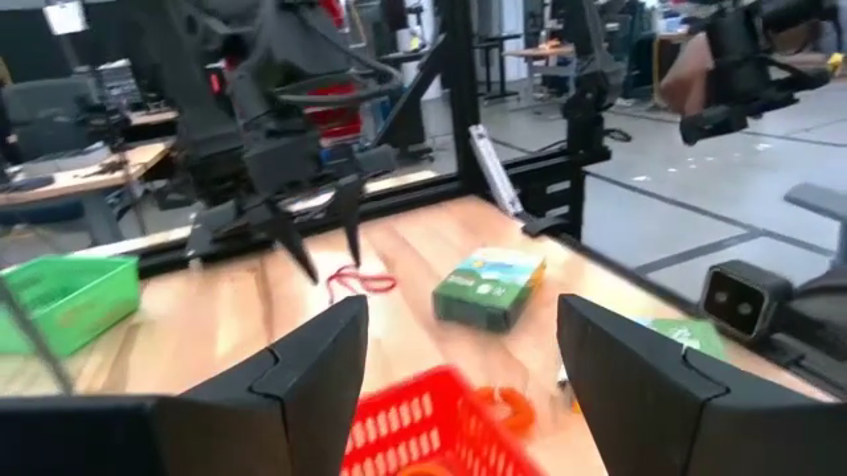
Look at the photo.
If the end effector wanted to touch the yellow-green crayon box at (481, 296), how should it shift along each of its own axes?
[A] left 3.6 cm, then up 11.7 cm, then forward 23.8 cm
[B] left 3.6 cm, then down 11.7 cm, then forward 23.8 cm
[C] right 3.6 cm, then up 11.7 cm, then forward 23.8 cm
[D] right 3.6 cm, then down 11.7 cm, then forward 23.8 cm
D
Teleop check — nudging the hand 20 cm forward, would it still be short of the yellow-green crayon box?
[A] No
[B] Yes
B
